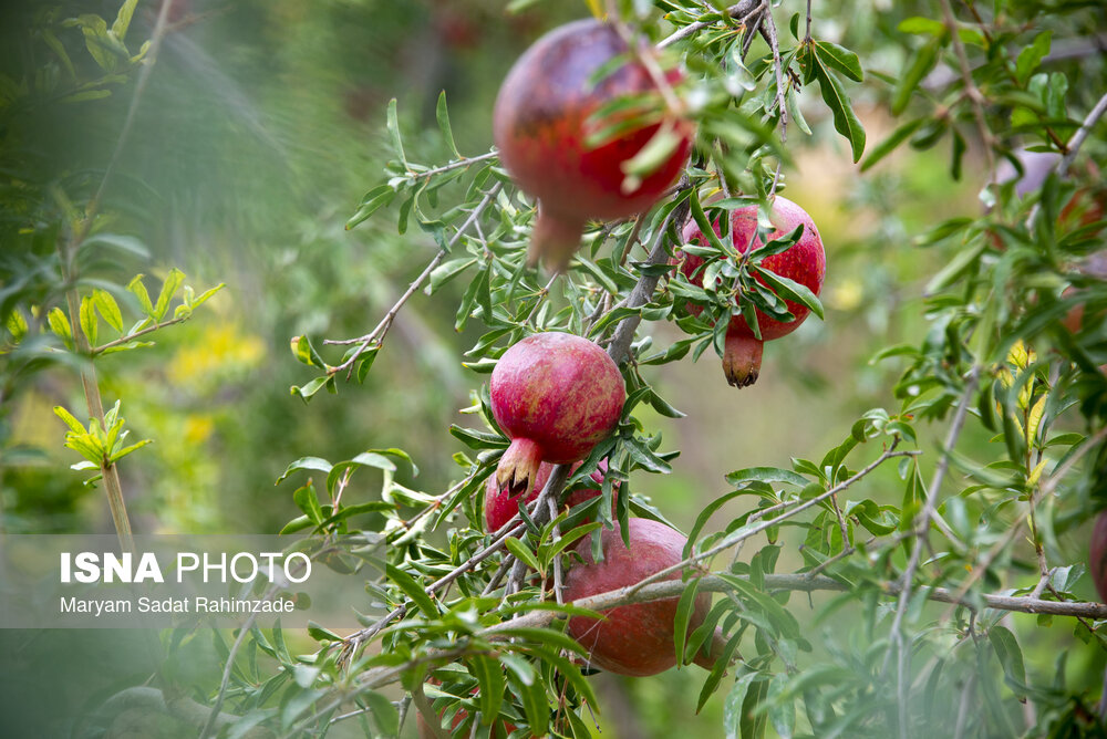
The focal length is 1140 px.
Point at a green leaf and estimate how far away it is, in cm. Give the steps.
Location: (841, 111)
Opposite edges: (819, 63), (860, 157)
Apparent size = √((860 - 819)² + (157 - 63)²) = 103 px
True size ≈ 5.7 cm
Depth = focal length × true size / apparent size = 1140 × 5.7 / 103 = 63.1 cm
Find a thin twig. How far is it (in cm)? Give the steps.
Location: (775, 519)
Opposite edges: (631, 590), (917, 453)
Apparent size = √((917 - 631)² + (590 - 453)²) = 317 px
True size ≈ 15.2 cm
Depth = focal length × true size / apparent size = 1140 × 15.2 / 317 = 54.7 cm
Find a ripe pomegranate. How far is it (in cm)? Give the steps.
Location: (564, 135)
Opposite edges: (566, 266), (572, 24)
Apparent size = √((572 - 566)² + (266 - 24)²) = 242 px
True size ≈ 9.1 cm
Depth = focal length × true size / apparent size = 1140 × 9.1 / 242 = 42.9 cm
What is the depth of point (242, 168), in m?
0.78
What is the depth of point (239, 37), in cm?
82.1
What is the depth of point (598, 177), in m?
0.43
